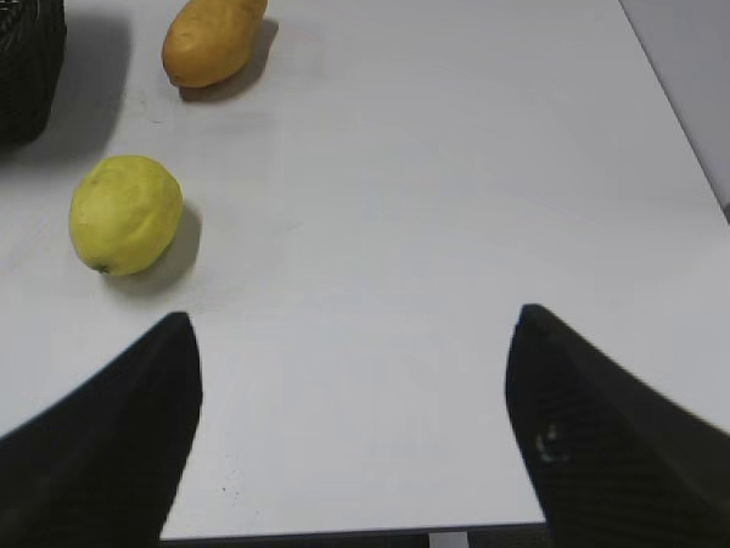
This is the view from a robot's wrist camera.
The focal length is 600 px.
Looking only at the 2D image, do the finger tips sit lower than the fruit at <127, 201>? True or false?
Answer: true
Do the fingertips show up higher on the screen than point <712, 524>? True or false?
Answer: true
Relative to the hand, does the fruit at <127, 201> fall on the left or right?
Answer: left
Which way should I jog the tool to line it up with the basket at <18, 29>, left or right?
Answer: left
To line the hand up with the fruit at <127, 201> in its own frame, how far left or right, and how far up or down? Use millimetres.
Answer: left by 126 millimetres and down by 49 millimetres
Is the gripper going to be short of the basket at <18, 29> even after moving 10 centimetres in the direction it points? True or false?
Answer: true
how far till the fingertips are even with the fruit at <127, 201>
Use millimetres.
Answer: 217 millimetres
